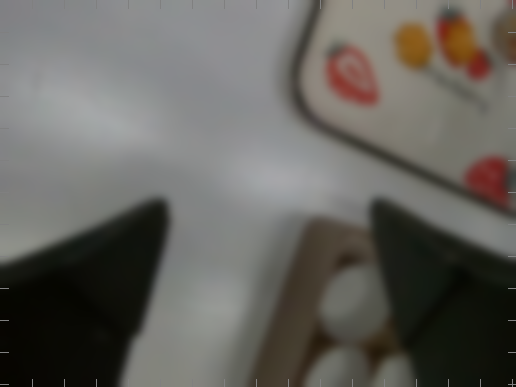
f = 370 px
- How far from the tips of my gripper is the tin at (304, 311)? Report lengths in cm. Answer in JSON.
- {"result_cm": 16.0}
